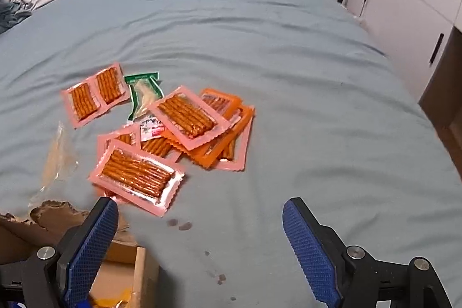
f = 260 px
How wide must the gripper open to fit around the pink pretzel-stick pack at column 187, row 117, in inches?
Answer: Around 2.9 in across.
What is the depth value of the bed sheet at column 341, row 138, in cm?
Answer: 31.6 cm from the camera.
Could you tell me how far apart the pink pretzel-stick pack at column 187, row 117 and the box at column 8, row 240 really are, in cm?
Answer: That's roughly 27.8 cm.
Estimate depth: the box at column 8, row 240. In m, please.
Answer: The box at column 8, row 240 sits about 0.214 m away.
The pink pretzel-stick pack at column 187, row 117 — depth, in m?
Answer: Estimated at 0.345 m.
